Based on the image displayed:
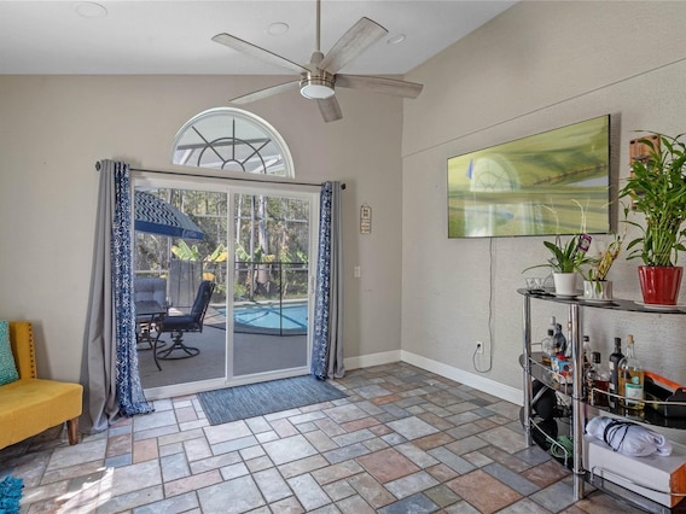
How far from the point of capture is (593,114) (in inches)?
112

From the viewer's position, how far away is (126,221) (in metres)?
3.19

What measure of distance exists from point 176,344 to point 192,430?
112 centimetres

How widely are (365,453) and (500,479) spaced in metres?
0.87

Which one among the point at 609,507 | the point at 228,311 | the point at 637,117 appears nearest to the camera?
the point at 609,507

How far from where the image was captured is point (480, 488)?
223 centimetres

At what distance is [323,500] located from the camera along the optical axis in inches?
83.2

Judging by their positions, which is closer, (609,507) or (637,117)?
(609,507)

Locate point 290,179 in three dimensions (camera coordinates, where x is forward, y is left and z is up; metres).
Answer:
(4.06, 0.57, 0.85)

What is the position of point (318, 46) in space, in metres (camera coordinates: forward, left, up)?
(2.47, 0.16, 1.39)

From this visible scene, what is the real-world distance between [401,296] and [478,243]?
1.38m

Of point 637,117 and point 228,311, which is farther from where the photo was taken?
point 228,311

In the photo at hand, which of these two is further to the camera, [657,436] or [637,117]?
[637,117]

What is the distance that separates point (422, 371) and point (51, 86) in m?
4.53

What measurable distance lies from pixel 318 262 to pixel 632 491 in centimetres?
308

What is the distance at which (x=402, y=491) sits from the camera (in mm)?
2197

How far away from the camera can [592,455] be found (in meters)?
2.16

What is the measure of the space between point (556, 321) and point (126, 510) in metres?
3.14

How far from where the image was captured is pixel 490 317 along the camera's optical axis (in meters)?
3.63

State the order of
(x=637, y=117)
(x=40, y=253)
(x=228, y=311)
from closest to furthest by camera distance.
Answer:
1. (x=637, y=117)
2. (x=40, y=253)
3. (x=228, y=311)

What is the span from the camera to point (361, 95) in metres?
4.49

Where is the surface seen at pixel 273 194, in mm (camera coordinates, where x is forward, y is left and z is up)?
(4043, 755, 676)

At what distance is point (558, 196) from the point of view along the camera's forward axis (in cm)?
300
